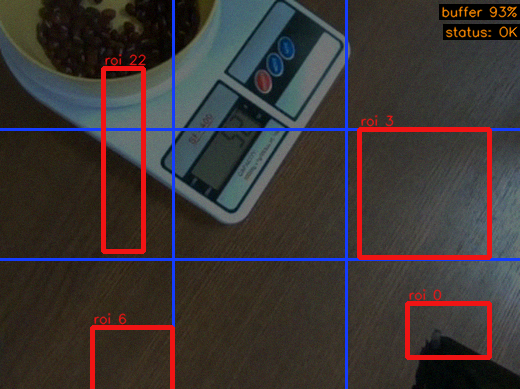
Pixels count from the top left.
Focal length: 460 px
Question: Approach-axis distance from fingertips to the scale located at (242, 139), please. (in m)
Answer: About 0.205 metres

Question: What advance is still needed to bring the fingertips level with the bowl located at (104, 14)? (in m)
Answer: About 0.225 metres

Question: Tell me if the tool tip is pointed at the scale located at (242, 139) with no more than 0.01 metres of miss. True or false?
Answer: False

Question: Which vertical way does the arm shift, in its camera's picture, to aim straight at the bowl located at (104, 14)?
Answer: Up

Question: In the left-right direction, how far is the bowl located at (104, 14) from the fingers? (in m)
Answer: Left by 0.066 metres

